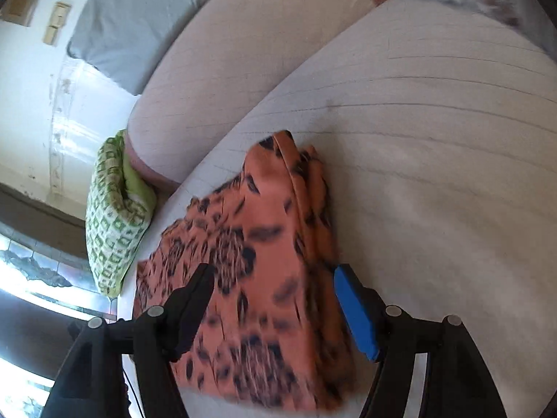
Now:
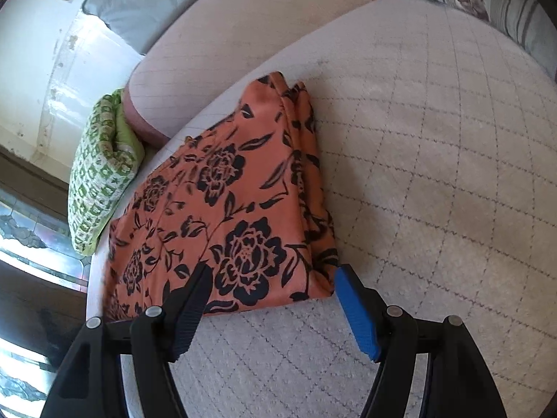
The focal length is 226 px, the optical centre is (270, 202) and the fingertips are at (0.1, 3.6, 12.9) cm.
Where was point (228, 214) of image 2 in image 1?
[242, 317]
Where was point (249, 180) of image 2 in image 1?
[261, 283]
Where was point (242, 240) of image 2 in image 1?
[257, 354]
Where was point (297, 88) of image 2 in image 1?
[306, 156]
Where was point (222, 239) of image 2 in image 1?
[238, 341]
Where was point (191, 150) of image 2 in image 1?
[201, 214]
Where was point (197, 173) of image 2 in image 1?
[207, 253]
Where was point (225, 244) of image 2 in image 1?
[241, 348]
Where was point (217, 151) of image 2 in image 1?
[226, 229]
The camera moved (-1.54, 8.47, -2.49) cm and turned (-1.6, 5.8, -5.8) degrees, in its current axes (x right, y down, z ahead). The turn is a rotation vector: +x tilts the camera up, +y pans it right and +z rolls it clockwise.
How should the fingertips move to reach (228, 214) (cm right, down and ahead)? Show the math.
Same point in image 1: (242, 317)
Lens distortion: too large to triangulate
Depth ≈ 20.1 cm
Right of the camera = (x - centre x) * depth / focal length = (228 - 270) * 20.1 / 226 = -3.7 cm
Down from the camera = (y - centre y) * depth / focal length = (214 - 202) * 20.1 / 226 = 1.1 cm
From the fingertips = (right, down, depth) - fingertips = (-3.7, 1.1, 20.1) - (0.1, 3.6, 12.9) = (-3.8, -2.5, 7.2) cm
Would the fingertips close on that exact spot? no
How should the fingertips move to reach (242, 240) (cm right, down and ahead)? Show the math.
Same point in image 1: (257, 354)
Lens distortion: too large to triangulate
Depth ≈ 17.6 cm
Right of the camera = (x - centre x) * depth / focal length = (242 - 270) * 17.6 / 226 = -2.2 cm
Down from the camera = (y - centre y) * depth / focal length = (240 - 202) * 17.6 / 226 = 3.0 cm
From the fingertips = (right, down, depth) - fingertips = (-2.2, 3.0, 17.6) - (0.1, 3.6, 12.9) = (-2.3, -0.6, 4.7) cm
Would the fingertips close on that exact spot? no
